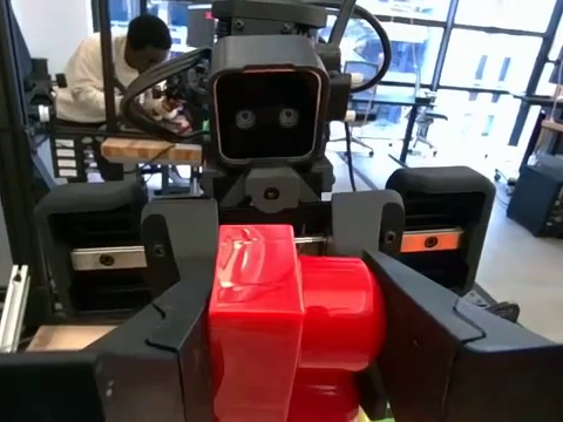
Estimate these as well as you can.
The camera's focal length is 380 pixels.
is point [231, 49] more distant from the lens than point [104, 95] no
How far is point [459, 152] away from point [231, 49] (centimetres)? 495.5 cm
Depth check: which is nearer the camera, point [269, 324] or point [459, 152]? point [269, 324]
